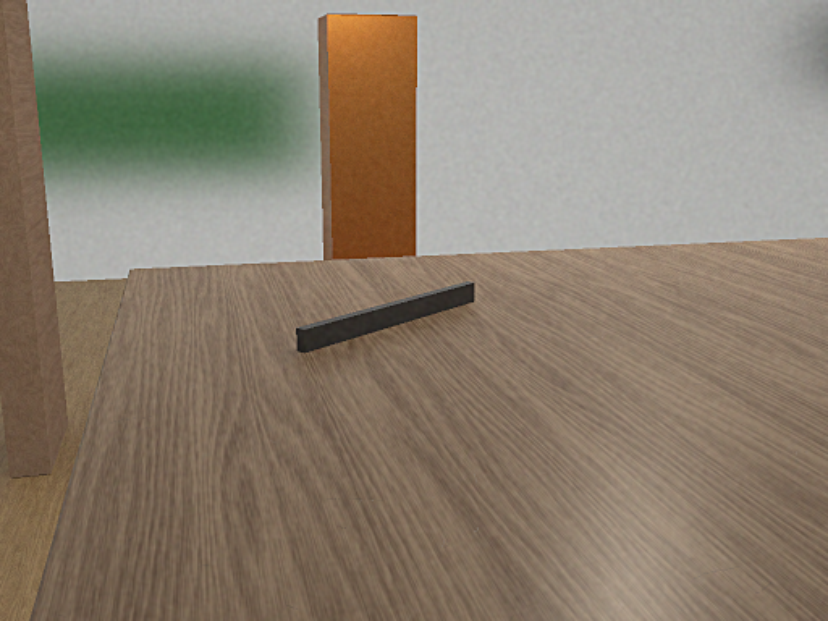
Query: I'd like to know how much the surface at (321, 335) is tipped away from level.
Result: 89°
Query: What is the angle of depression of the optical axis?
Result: 14°
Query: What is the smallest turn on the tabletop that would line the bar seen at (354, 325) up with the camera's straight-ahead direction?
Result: 40°
